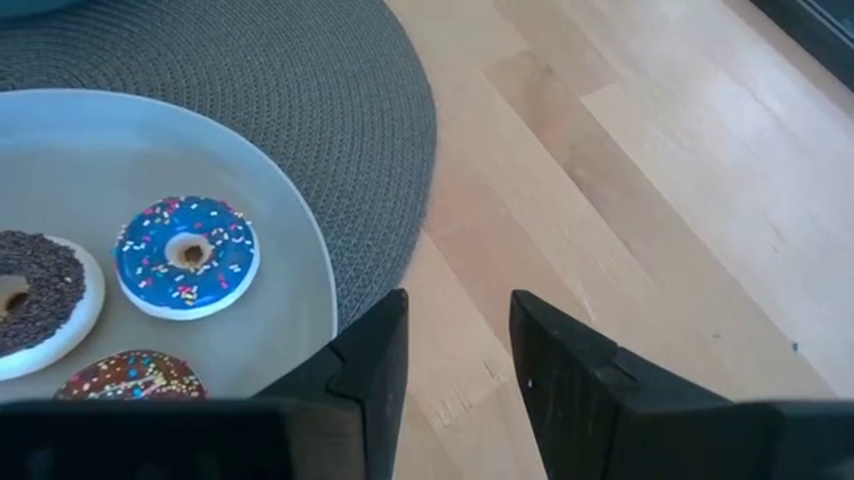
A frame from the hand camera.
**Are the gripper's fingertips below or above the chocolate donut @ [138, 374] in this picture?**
above

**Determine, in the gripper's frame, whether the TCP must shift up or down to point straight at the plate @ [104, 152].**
up

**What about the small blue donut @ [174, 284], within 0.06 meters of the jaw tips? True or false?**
false

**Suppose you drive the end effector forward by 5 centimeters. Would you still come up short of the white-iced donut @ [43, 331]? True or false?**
false

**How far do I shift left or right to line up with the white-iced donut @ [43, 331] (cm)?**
left by 13.7

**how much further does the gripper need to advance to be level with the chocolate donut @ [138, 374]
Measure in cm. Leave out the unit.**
2.1

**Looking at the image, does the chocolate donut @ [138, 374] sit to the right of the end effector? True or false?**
false

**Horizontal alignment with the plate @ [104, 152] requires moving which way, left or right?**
left

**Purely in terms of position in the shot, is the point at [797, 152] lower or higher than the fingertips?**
higher

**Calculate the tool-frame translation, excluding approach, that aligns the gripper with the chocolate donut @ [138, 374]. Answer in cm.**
left by 10.6, down by 3.5

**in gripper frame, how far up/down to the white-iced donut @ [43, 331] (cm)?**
down by 2.1

